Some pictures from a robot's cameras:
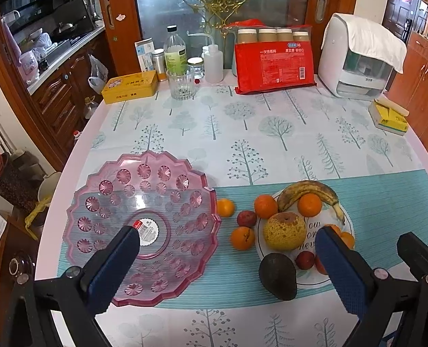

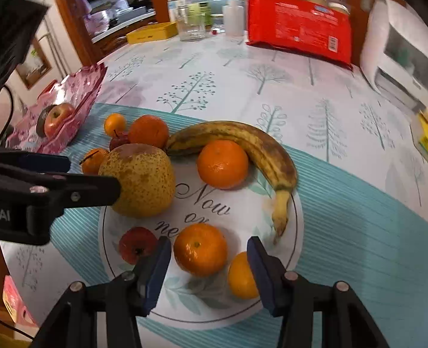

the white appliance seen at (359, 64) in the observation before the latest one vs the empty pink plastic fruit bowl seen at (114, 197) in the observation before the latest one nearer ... empty pink plastic fruit bowl
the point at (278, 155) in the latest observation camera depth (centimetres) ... 16.0
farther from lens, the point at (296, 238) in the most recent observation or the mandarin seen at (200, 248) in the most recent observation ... point at (296, 238) in the most recent observation
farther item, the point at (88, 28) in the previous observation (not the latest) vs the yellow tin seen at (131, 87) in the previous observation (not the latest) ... point at (88, 28) in the previous observation (not the latest)
